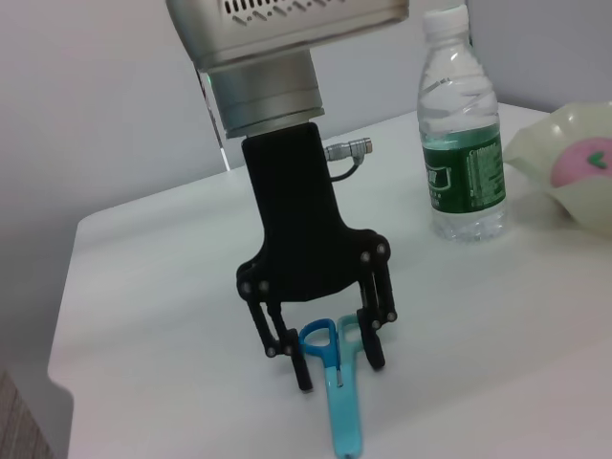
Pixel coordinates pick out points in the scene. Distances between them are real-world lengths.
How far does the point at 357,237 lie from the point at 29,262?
64.0 centimetres

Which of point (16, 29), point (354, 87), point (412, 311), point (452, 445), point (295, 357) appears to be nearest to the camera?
point (452, 445)

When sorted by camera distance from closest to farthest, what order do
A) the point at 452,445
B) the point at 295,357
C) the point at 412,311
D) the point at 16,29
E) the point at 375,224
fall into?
the point at 452,445 → the point at 295,357 → the point at 412,311 → the point at 375,224 → the point at 16,29

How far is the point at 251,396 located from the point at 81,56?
1.824 ft

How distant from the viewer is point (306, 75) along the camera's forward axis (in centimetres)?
28.7

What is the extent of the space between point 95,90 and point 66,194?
14.5 cm

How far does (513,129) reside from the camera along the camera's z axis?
698 mm

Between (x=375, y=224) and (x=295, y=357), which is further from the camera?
(x=375, y=224)

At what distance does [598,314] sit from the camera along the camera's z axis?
0.351 m

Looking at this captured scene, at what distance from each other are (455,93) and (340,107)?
17.49 inches

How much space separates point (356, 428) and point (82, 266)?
41.9 centimetres

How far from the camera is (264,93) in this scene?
0.280 metres

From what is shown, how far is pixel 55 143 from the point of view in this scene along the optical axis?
758mm

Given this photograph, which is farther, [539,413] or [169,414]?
[169,414]

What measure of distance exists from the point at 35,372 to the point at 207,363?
579mm

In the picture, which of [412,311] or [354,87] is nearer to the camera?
[412,311]

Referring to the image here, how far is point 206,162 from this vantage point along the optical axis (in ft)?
2.729

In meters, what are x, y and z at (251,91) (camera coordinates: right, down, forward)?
(-0.029, -0.067, 0.280)

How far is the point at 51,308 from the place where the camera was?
0.828m

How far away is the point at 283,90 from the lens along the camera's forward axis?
0.920 feet

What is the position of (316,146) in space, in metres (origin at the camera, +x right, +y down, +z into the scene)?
(0.002, -0.043, 0.292)

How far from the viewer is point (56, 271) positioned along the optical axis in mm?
814

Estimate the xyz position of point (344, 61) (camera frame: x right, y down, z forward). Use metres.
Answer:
(0.046, -0.243, 0.832)
